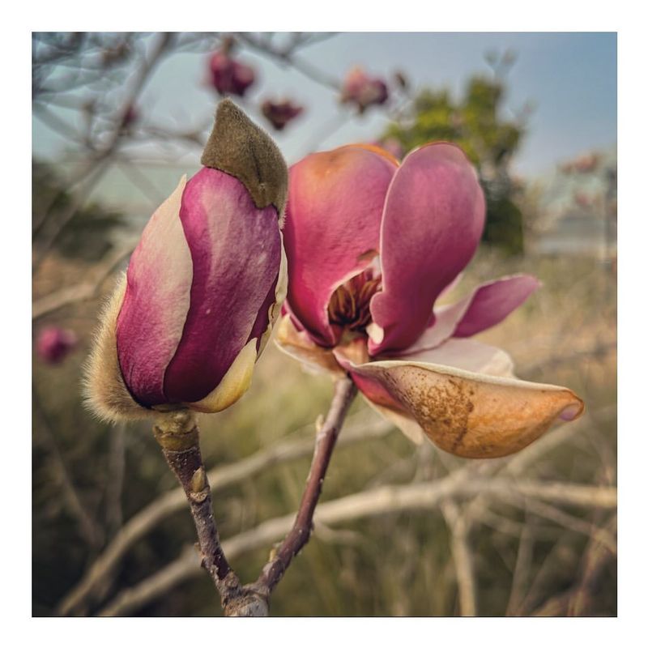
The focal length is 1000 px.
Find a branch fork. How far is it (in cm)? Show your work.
Position in the image: (202, 511)
Opposite edges: (226, 615), (339, 378)
Size in pixels = √((339 - 226)² + (615 - 378)²) = 263 px
Physical size ≈ 6.6 cm
Depth = focal length · physical size / size in pixels = 1000 · 6.6 / 263 = 25.1 cm
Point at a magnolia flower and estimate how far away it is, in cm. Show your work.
Position in the image: (199, 284)
Opposite edges: (138, 415), (262, 131)
Size in pixels = √((262 - 138)² + (415 - 131)²) = 310 px
Physical size ≈ 7.5 cm
Depth = focal length · physical size / size in pixels = 1000 · 7.5 / 310 = 24.2 cm
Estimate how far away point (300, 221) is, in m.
0.266
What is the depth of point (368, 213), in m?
0.265
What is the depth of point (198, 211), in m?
0.240
